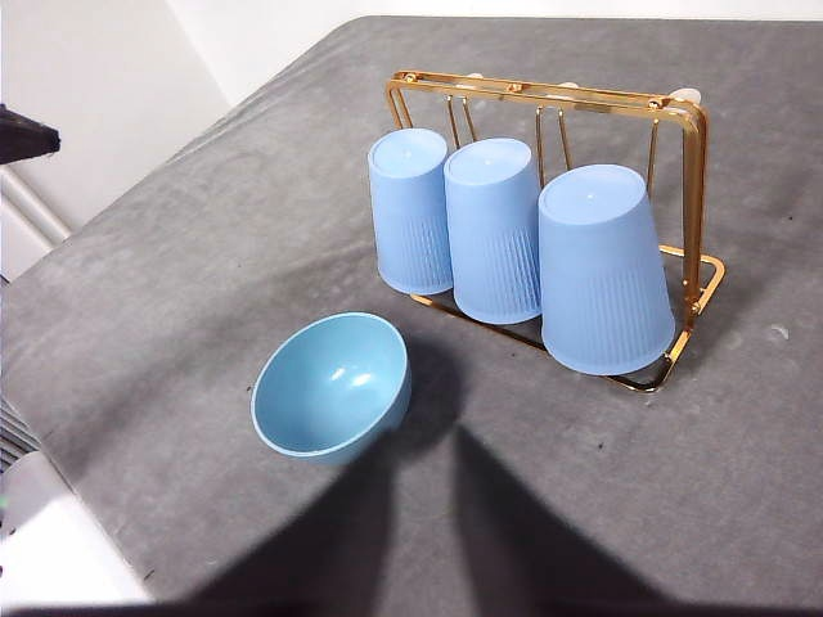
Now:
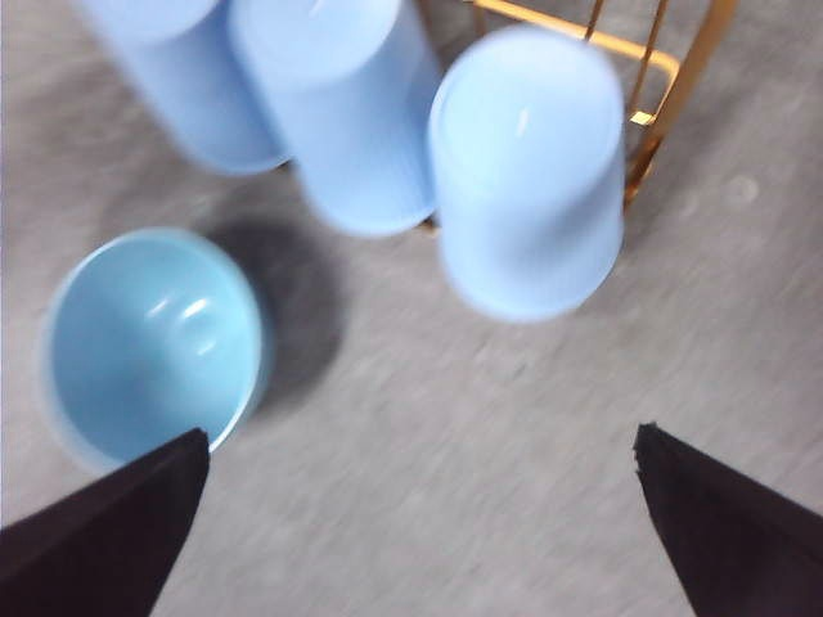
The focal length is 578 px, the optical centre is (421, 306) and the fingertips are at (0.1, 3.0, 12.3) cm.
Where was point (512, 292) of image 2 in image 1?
[591, 347]
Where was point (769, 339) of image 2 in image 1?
[812, 434]
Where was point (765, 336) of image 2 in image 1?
[808, 431]
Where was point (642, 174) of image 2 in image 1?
[694, 320]
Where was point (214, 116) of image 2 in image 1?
[413, 242]
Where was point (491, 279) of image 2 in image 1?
[577, 331]
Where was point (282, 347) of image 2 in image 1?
[413, 417]
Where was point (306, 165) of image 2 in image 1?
[459, 269]
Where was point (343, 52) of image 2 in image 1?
[496, 178]
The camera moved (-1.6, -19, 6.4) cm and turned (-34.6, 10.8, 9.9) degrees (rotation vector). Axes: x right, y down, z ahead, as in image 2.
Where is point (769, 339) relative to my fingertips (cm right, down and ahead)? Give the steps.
Same point in image 1: (812, 434)
Lens distortion: small
Without the rotation = (812, 434) rotated by (34.6, -10.8, -9.9) degrees = (678, 15)
Shift in y = 15 - 339 = -324 px
Pixels from centre = 15 - 306 = -291 px
Depth = (focal length · move down - pixels from centre · move ahead) / shift = (578 · (-19) - (-291) · 6.4) / (-324) = (-10982 - (-1862.4)) / (-324) = -9119.6 / (-324) = 28.1 cm
Right of the camera ≈ 16.7 cm
Down from the camera ≈ 1.6 cm
From the fingertips = (right, down, depth) - fingertips = (16.7, 1.6, 28.1) - (0.1, 3.0, 12.3) = (16.6, -1.4, 15.8) cm
Between the fingers? no
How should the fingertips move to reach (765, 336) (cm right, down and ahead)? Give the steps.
Same point in image 1: (808, 431)
Lens distortion: small
Without the rotation = (808, 431) rotated by (34.6, -10.8, -9.9) degrees = (675, 13)
Shift in y = 13 - 336 = -323 px
Pixels from centre = 13 - 306 = -293 px
Depth = (focal length · move down - pixels from centre · move ahead) / shift = (578 · (-19) - (-293) · 6.4) / (-323) = (-10982 - (-1875.2)) / (-323) = -9106.8 / (-323) = 28.2 cm
Right of the camera ≈ 16.6 cm
Down from the camera ≈ 1.4 cm
From the fingertips = (right, down, depth) - fingertips = (16.6, 1.4, 28.2) - (0.1, 3.0, 12.3) = (16.5, -1.6, 15.9) cm
Between the fingers? no
